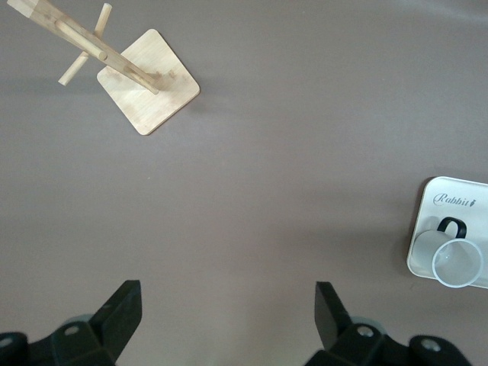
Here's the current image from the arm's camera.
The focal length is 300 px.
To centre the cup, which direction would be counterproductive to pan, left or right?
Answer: Left.
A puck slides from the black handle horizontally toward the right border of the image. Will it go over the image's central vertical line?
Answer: No.
